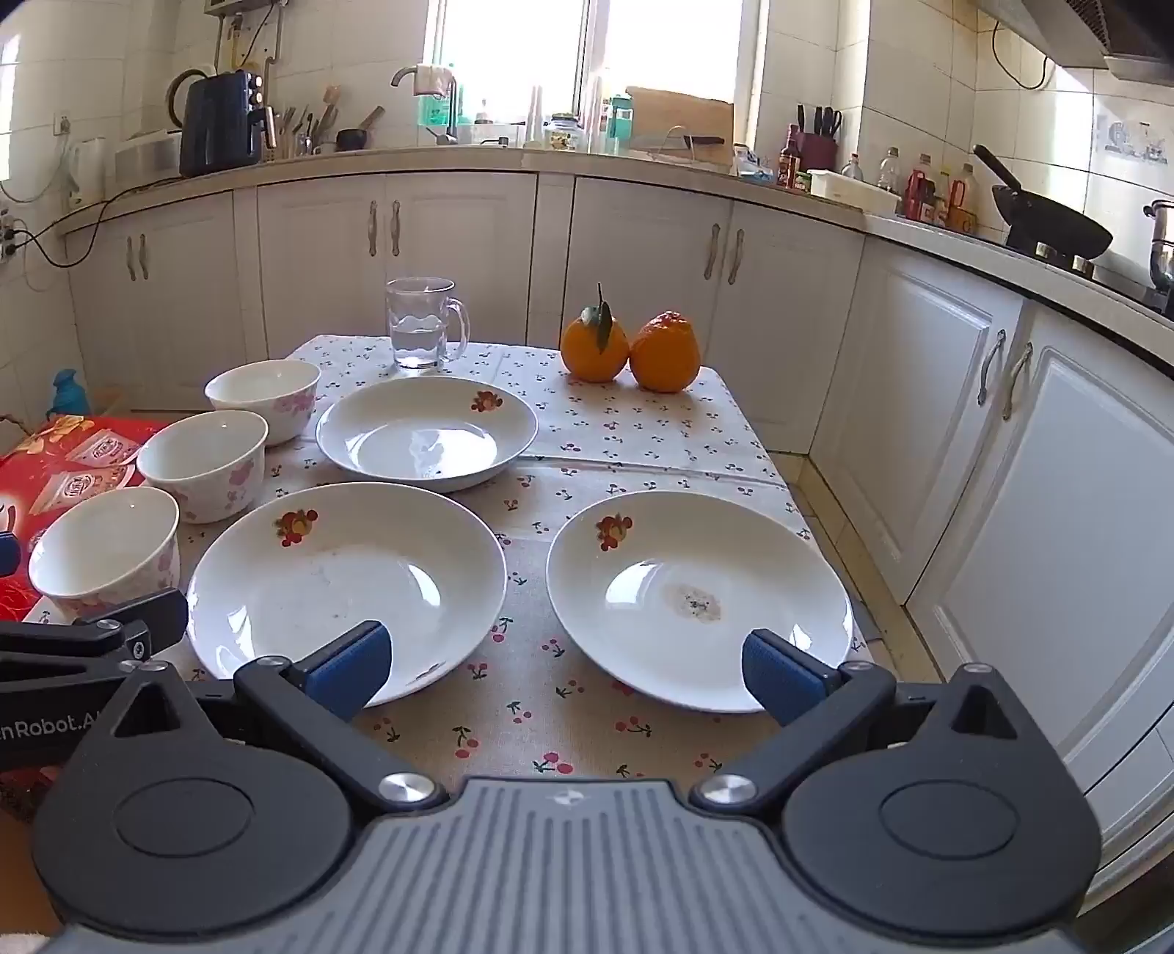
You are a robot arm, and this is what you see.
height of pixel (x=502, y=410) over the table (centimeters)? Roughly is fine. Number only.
2
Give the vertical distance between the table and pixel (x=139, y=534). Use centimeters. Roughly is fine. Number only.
3
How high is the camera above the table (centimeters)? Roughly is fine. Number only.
23
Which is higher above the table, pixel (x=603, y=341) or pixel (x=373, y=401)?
pixel (x=603, y=341)
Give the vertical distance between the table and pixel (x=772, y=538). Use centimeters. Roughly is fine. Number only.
3
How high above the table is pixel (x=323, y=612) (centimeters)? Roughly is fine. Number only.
0
